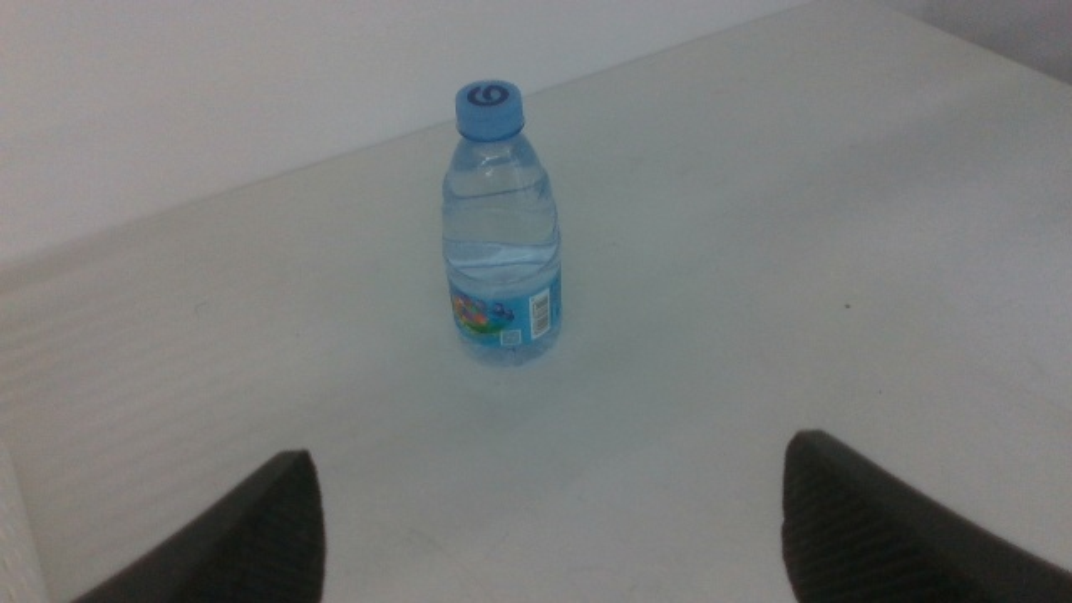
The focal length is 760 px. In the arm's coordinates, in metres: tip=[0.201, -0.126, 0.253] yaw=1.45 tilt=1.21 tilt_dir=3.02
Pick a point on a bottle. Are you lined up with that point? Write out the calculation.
Bottle: at (503, 226)
Where the gripper would land if it went straight down: below the image
Gap right in the image ≈ -0.020 m
Gap up in the image ≈ 0.245 m
Image right, in the arm's axes = (cos(yaw), sin(yaw)) = (cos(1.45), sin(1.45)) = (0.121, 0.993)
Image up, in the arm's axes = (-sin(yaw), cos(yaw)) = (-0.993, 0.121)
Move = gap right · image right + gap up · image up = -0.020 · (0.121, 0.993) + 0.245 · (-0.993, 0.121) = (-0.246, 0.010) m
Goal = tip + move = (0.201, -0.126) + (-0.246, 0.010) = (-0.045, -0.116) m
Length of the move = √((-0.246)² + 0.010²) = 0.246 m
Lined up (within 0.02 m)? 0.246 ≥ 0.02, so no
